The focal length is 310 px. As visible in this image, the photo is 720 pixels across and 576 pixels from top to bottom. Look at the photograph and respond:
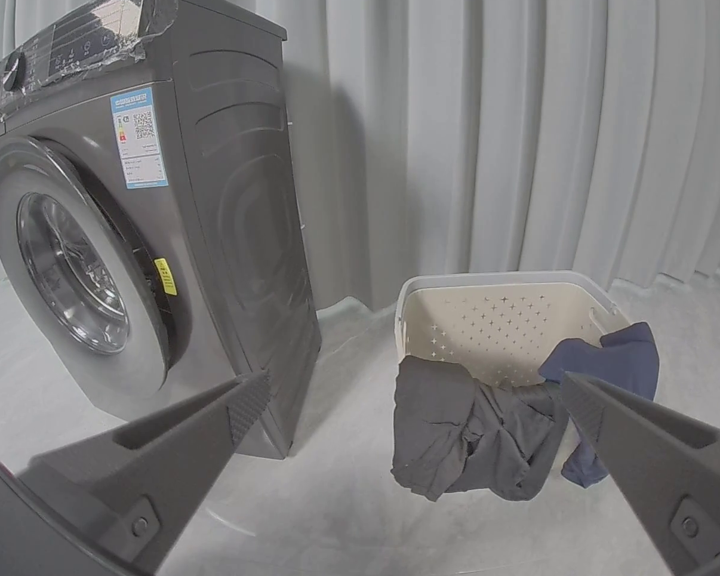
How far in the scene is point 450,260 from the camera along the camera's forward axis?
90.7 centimetres

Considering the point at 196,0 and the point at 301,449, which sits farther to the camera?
the point at 301,449

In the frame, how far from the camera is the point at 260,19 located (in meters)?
0.41

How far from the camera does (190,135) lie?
0.33 meters

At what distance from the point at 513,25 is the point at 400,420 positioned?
87.6 centimetres

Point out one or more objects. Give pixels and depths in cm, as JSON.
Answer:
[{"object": "basket", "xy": [502, 323], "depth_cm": 61.7}, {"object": "clothes", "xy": [480, 436], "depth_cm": 38.4}]

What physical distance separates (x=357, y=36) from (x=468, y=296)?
0.66 m

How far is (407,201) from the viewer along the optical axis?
901 millimetres

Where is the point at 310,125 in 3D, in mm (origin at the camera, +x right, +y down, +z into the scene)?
(-143, -424, 754)

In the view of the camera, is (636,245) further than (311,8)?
Yes

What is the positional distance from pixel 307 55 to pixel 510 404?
0.86 metres

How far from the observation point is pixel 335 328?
1.02 m

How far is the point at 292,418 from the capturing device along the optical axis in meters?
0.70

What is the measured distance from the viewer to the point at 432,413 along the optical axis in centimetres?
36.0

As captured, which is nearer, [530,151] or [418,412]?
[418,412]

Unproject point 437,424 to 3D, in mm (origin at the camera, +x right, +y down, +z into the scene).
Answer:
(87, 165, 359)

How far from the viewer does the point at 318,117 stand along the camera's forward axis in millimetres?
757

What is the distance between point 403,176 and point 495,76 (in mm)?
383
